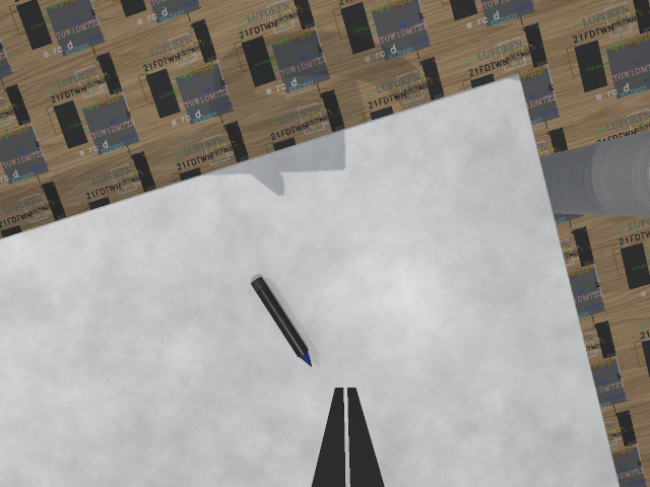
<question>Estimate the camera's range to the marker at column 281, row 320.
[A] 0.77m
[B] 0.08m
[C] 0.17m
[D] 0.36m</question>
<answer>D</answer>
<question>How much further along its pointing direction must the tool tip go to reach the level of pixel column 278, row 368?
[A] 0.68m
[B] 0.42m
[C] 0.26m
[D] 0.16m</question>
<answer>C</answer>
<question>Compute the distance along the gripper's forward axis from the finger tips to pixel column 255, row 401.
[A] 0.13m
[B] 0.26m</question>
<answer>B</answer>
